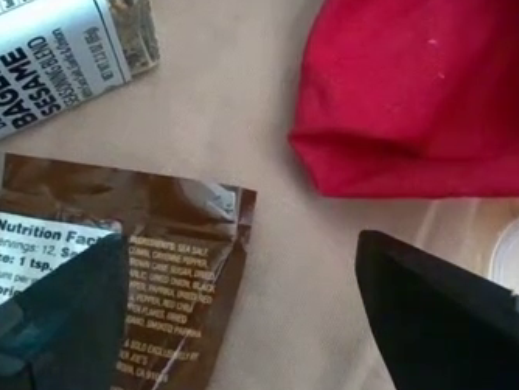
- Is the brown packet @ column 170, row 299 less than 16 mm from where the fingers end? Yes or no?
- no
